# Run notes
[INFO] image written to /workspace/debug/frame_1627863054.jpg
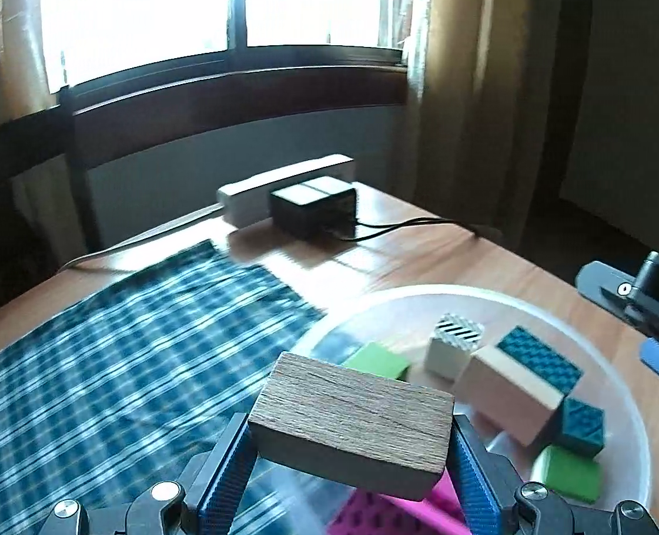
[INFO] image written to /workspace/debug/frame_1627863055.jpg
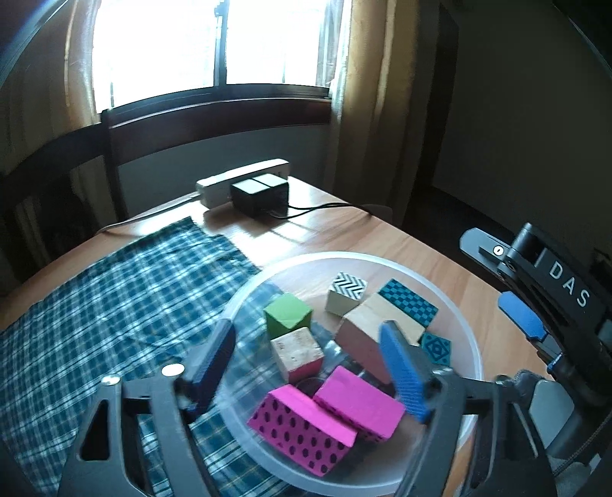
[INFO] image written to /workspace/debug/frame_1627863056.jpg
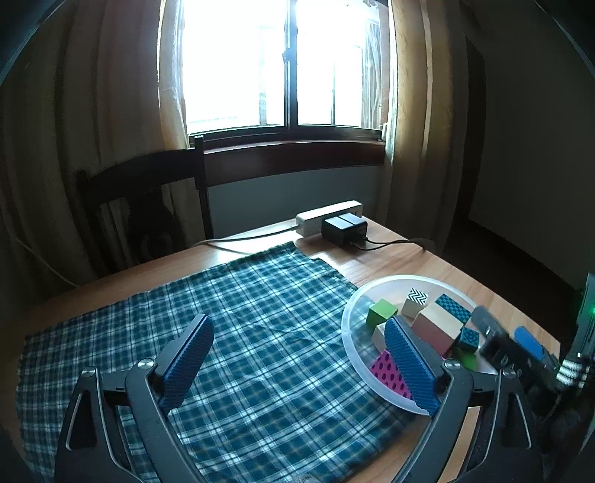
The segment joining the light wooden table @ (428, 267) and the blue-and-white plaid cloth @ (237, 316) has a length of 0.363 metres.
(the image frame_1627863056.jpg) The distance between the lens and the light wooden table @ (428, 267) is 0.404 metres.
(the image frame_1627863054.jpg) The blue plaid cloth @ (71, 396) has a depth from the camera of 0.204 metres.
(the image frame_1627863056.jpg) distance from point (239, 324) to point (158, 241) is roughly 0.481 metres
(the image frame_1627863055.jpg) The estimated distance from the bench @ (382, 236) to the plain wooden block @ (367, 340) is 0.216 metres.
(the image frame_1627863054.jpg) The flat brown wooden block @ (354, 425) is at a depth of 0.097 metres.
